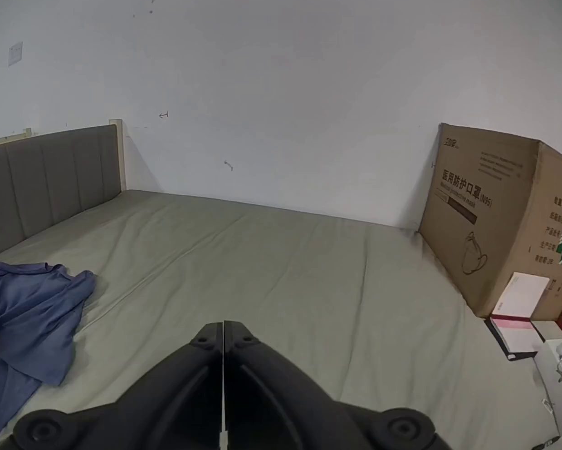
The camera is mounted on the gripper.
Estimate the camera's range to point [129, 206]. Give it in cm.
approximately 97.0 centimetres
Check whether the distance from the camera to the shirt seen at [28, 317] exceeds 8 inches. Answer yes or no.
yes
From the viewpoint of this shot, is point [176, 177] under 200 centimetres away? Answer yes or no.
yes
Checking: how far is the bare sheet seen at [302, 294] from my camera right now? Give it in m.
approximately 0.619 metres
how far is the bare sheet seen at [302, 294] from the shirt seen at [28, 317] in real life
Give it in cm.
approximately 63.2 centimetres
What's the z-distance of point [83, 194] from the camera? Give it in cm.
approximately 87.5 centimetres
